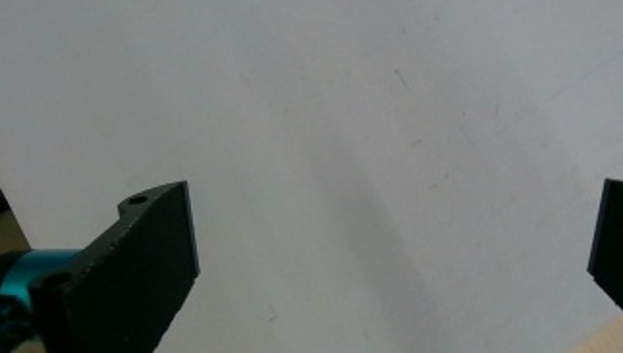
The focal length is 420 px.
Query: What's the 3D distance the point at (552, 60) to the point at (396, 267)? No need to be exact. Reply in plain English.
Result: The distance is about 156 mm.
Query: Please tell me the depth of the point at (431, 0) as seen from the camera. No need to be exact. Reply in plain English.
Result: 252 mm or so.
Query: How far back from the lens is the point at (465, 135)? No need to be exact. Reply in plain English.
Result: Estimated at 240 mm.
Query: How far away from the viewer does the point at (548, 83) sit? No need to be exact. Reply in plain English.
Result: Roughly 240 mm.
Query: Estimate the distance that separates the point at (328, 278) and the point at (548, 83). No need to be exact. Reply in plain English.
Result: Approximately 175 mm.
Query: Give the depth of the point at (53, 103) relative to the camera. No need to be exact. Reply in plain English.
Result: The point at (53, 103) sits about 267 mm away.
